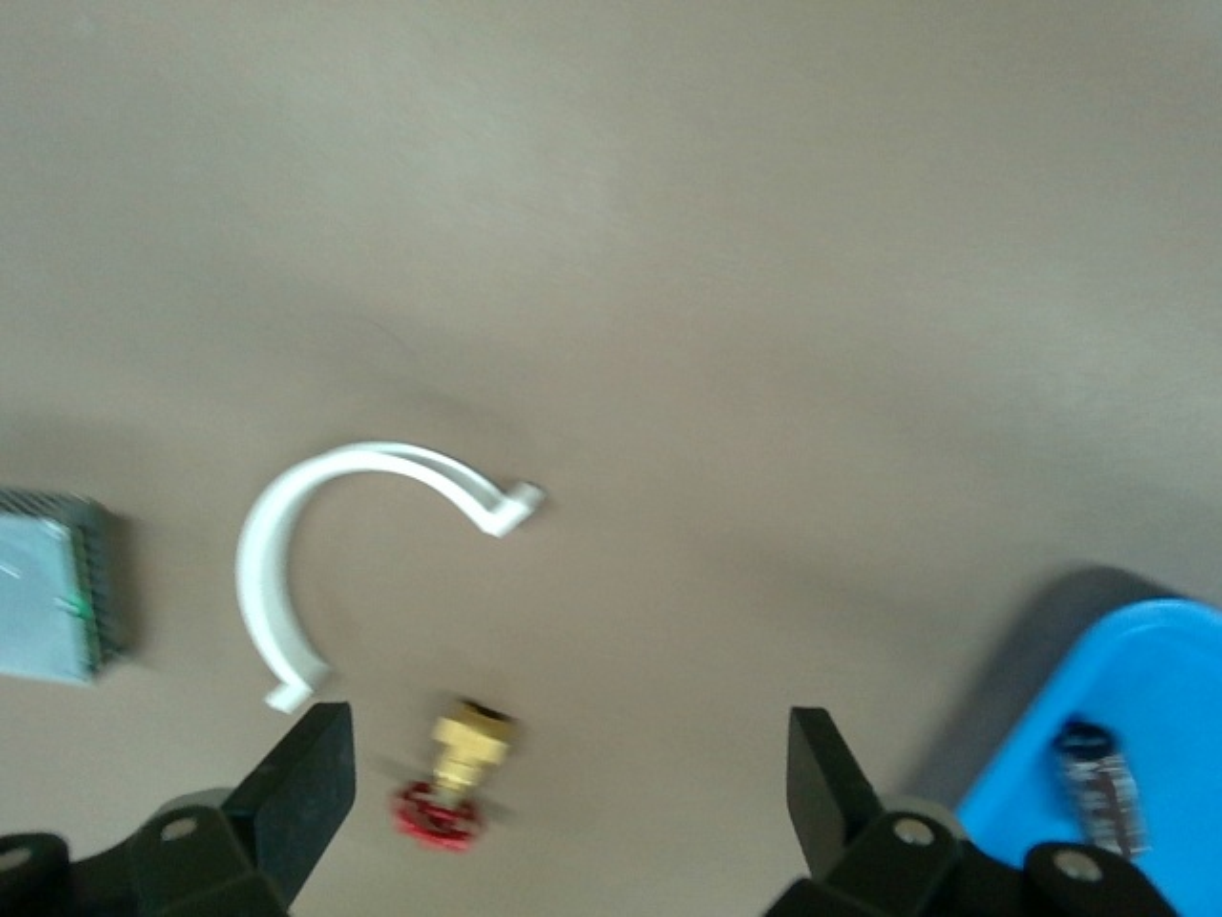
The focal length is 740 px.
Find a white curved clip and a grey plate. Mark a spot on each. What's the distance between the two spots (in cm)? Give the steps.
White curved clip: pixel (264, 558), depth: about 40.3 cm
Grey plate: pixel (48, 593), depth: about 39.9 cm
Gap in the image plane: about 11.8 cm
Depth gap = 40.3 - 39.9 = 0.4 cm
Distance = sqrt(gap in the image plane^2 + depth gap^2) = sqrt(11.8^2 + 0.4^2) = 11.8 cm
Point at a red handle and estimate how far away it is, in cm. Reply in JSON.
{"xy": [438, 818], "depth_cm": 41.4}
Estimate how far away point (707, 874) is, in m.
0.43
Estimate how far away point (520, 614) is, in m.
0.41
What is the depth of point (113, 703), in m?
0.46
